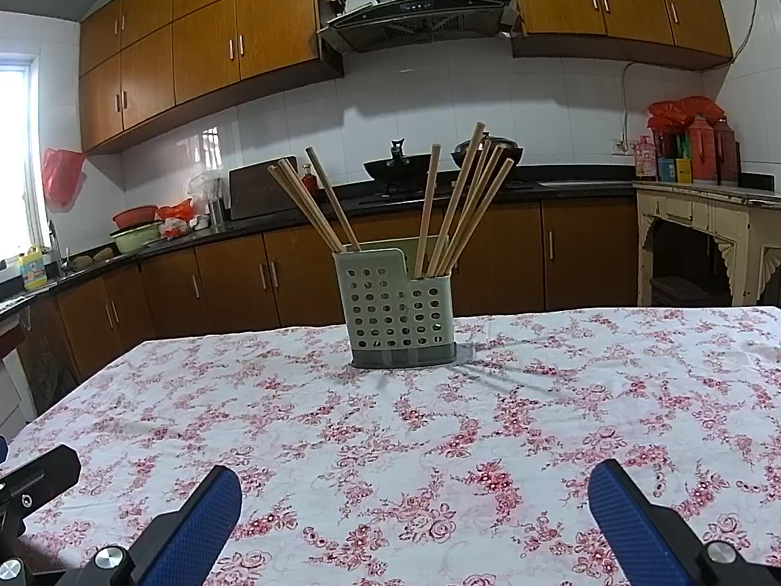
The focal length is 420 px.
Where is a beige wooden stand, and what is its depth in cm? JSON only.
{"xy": [757, 231], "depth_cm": 69.1}
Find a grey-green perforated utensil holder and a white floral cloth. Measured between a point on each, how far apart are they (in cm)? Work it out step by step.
Grey-green perforated utensil holder: at (399, 320), depth ≈ 47.4 cm
White floral cloth: at (414, 556), depth ≈ 23.8 cm
Difference in the image plane ≈ 16.1 cm
Depth difference = 47.4 − 23.8 = 23.6 cm
Distance = √(difference in the image plane² + depth difference²) = √(16.1² + 23.6²) = 28.6 cm
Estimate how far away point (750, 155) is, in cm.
137.8
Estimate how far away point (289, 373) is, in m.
0.513
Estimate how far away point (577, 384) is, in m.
0.409
